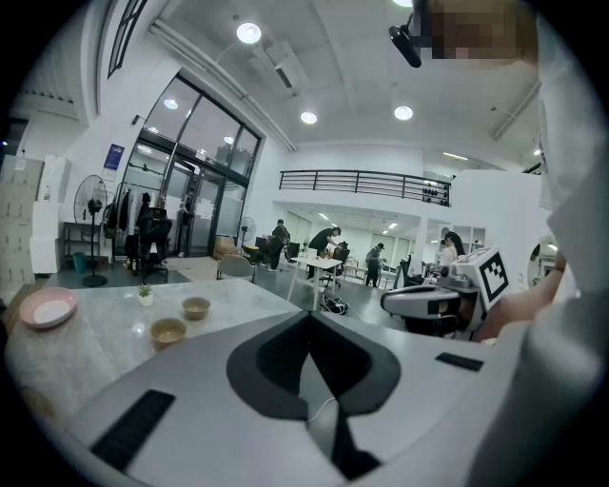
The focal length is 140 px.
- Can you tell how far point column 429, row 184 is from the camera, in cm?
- About 333.1 cm.
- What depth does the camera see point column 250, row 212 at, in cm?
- Depth: 461.1 cm.
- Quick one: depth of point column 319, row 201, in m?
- That's 4.813 m.
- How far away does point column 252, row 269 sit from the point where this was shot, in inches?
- I'd say 65.9 in.
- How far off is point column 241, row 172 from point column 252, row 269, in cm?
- 408.8 cm or so.
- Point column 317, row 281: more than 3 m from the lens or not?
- No
